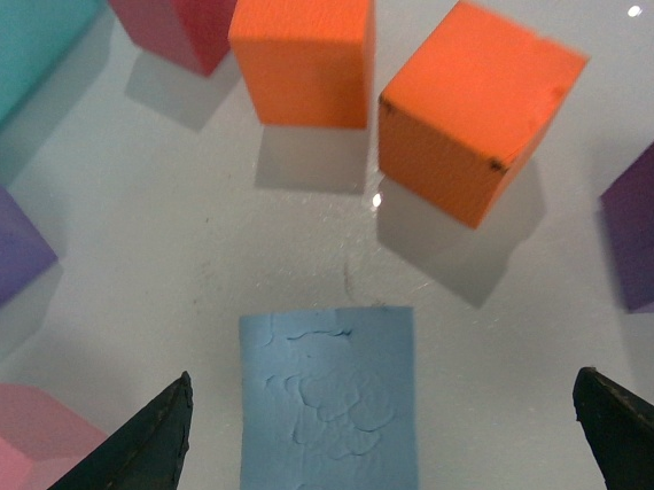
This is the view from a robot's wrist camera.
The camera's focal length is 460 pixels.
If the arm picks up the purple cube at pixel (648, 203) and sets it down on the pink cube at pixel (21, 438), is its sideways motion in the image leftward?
yes
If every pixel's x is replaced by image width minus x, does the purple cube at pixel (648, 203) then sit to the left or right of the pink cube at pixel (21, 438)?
left
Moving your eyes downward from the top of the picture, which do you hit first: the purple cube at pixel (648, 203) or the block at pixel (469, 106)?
the block
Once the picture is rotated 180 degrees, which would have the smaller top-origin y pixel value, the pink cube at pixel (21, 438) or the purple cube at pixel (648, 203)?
the pink cube
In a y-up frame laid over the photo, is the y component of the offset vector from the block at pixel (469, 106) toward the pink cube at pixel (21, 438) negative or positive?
negative
